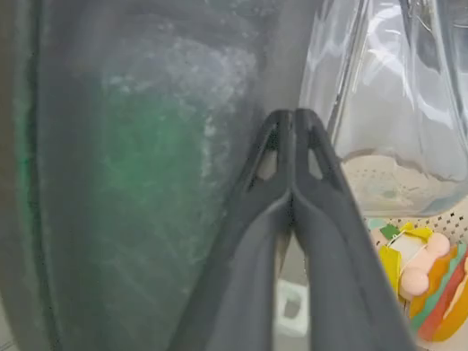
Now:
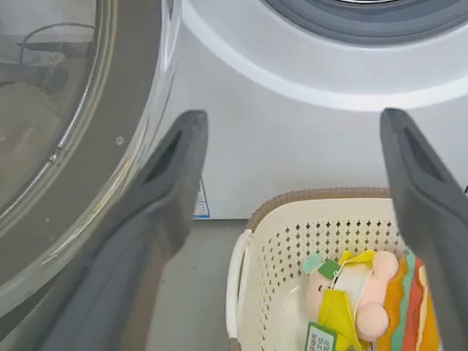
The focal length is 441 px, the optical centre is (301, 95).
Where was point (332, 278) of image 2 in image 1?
[390, 239]
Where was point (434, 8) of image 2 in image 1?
out of view
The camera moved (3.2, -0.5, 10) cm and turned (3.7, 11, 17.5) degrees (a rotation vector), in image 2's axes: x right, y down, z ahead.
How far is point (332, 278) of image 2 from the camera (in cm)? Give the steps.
Same point in image 1: (390, 239)
Lens distortion: small
Without the rotation = (390, 239) rotated by (-3.7, -11, -17.5) degrees = (349, 245)
Parallax in y = 245 - 278 = -33 px
Pixels from centre = 245 - 95 = 150 px
Depth = (focal length * move down - pixels from centre * move ahead) / parallax = (441 * (-0.5) - 150 * 10) / (-33) = (-220.5 - 1500) / (-33) = -1720.5 / (-33) = 52.1 cm
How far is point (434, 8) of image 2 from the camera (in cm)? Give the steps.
Same point in image 1: out of view, so can't triangulate
Estimated depth ≈ 47.6 cm
